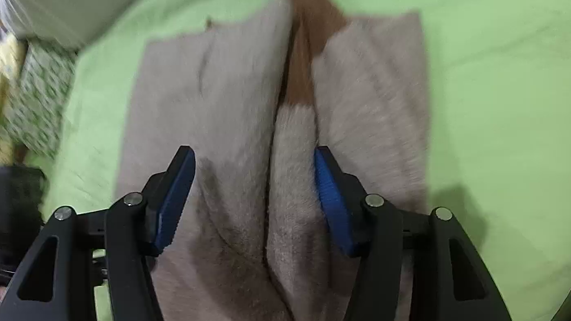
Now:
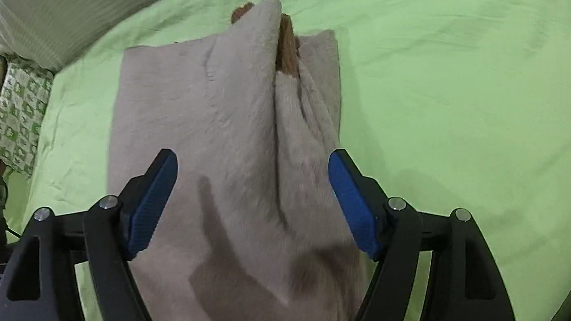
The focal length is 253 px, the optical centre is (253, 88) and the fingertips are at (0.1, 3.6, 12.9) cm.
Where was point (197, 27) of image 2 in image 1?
[237, 1]
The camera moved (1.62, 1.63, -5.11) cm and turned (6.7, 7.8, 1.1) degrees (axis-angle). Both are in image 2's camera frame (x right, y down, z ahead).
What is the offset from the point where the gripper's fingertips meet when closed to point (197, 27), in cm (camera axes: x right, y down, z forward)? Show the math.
Same point in image 1: (237, 1)
Lens distortion: small
Corrected for the turn = (237, 1) rotated by (-6.7, -7.8, -1.1) degrees = (202, 32)
Shift in x = 202 − 197 = 5 px, too small to triangulate
Depth by eye ≈ 24.9 cm
Right of the camera ≈ -5.7 cm
Down from the camera ≈ -6.3 cm
Offset = (right, down, depth) − fingertips = (-5.7, -6.3, 24.9) − (0.1, 3.6, 12.9) = (-5.8, -9.9, 12.0) cm
Between the fingers? no
